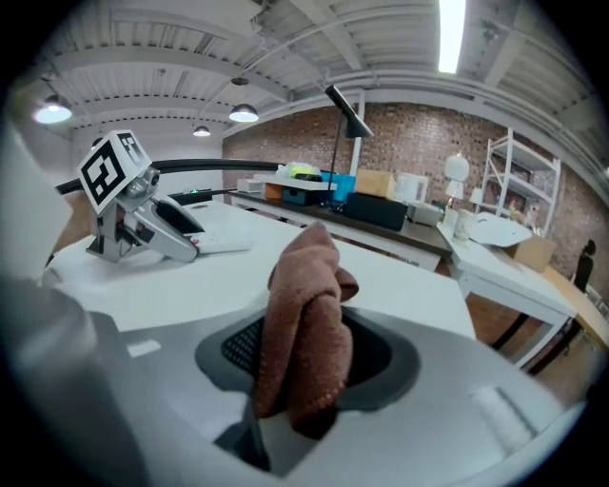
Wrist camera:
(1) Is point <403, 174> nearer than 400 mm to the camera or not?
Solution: No
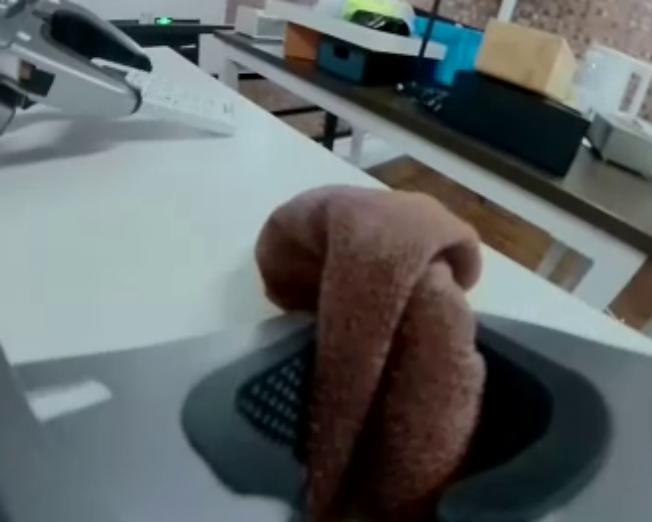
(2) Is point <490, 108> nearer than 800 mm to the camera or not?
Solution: Yes
